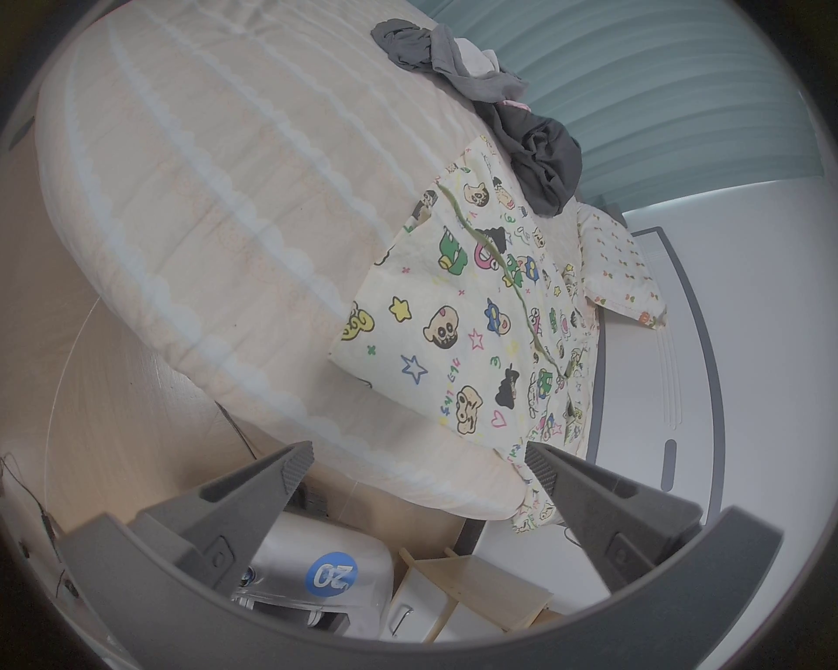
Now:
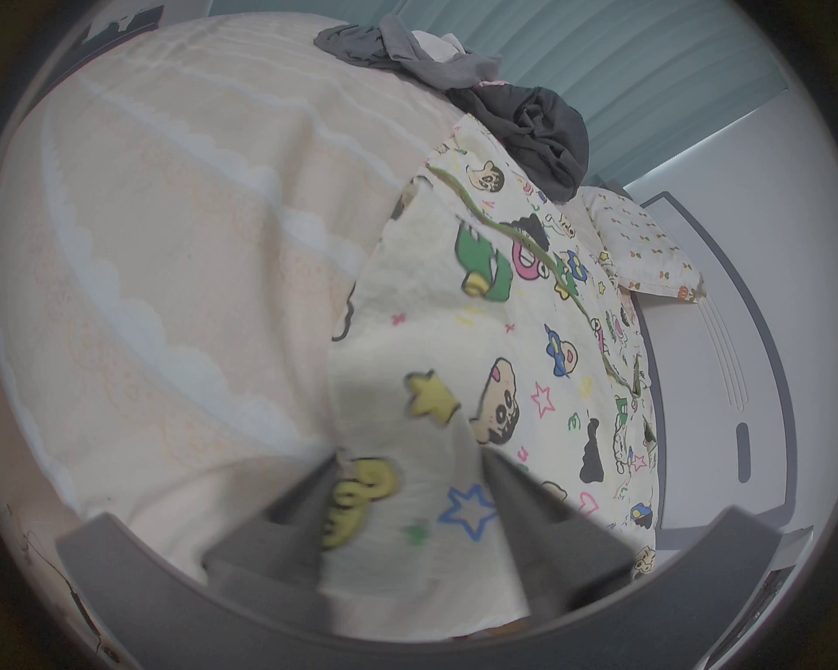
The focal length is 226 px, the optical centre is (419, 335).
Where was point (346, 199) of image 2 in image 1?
[387, 202]
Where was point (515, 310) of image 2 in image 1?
[466, 283]
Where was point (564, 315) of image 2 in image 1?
[505, 296]
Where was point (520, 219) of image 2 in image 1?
[491, 229]
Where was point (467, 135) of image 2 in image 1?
[473, 158]
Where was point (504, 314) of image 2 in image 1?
[458, 283]
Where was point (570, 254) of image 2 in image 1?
[528, 259]
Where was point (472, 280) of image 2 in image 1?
[443, 259]
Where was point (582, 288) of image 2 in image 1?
[530, 284]
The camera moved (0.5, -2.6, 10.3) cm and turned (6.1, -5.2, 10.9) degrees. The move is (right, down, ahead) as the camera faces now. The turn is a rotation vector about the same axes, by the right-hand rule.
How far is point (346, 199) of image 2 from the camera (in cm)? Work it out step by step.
In image 1: (387, 202)
Lens distortion: too large to triangulate
Estimated depth ≈ 10.3 cm
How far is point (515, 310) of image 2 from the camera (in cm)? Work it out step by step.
In image 1: (466, 283)
Lens distortion: small
With the camera's turn undone = (466, 283) rotated by (-6.1, 5.2, -10.9) degrees = (478, 297)
Parallax in x = 478 - 515 = -37 px
Pixels from centre = 478 - 419 = 59 px
Depth = (focal length * move right - pixels from centre * move ahead) / parallax = (226 * 0.5 - 59 * 10.3) / (-37) = (113 - 607.7) / (-37) = -494.7 / (-37) = 13.4 cm
